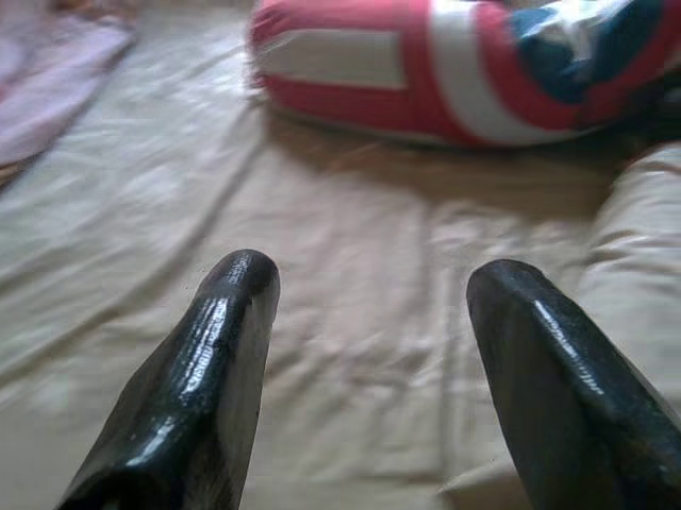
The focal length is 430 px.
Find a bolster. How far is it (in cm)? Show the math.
Position in the image: (457, 64)
Opposite edges: (256, 73), (667, 73)
Span in pixels = 667 - 256 = 411 px
True span: about 58.6 cm
Depth = focal length * true span / span in pixels = 430 * 58.6 / 411 = 61.3 cm
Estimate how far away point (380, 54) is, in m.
0.58
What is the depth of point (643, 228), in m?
0.44
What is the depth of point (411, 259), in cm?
50.5
